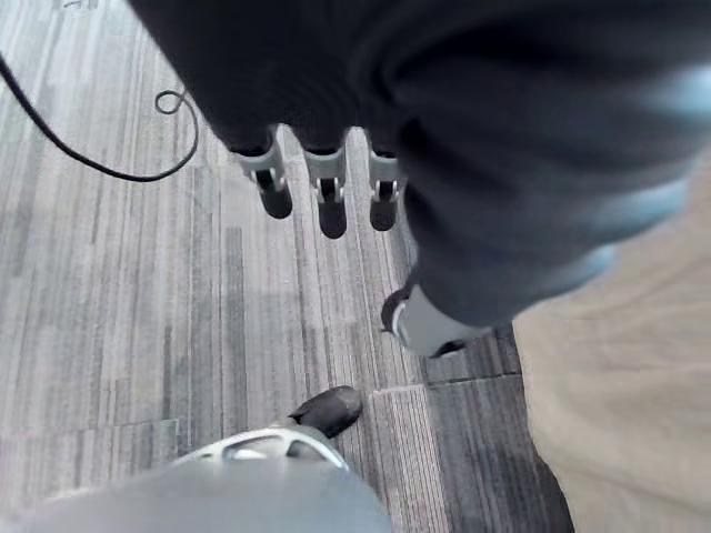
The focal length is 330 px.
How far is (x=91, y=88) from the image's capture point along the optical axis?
67.4 cm

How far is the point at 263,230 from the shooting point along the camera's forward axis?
2.037 ft

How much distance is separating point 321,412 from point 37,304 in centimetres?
49.5

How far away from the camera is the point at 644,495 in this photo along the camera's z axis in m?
0.257

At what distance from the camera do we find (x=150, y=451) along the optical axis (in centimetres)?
49.8

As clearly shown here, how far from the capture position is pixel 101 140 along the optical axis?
0.641m

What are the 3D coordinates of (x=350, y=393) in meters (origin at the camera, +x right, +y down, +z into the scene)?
(-0.022, 0.187, 0.541)

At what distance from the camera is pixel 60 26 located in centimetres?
71.6

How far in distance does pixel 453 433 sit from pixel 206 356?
16.57 inches

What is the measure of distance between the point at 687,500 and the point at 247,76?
35.0 centimetres

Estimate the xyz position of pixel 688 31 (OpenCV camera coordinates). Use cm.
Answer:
(3.5, -2.7, 3.6)

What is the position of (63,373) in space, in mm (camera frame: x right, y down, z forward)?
(-464, 148, 517)

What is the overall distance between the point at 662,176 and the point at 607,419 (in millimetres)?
316

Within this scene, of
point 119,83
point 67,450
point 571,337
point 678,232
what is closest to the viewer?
point 678,232

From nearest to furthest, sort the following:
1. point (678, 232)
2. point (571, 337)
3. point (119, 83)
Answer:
1. point (678, 232)
2. point (571, 337)
3. point (119, 83)

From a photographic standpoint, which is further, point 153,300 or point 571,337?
point 153,300

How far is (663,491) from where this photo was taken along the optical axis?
242 millimetres

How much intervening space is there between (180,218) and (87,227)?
0.509ft

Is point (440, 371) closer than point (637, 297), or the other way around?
point (637, 297)

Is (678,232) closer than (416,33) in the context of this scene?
No

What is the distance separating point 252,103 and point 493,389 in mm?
595

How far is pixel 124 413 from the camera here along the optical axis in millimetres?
510

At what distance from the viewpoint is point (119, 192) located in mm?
615
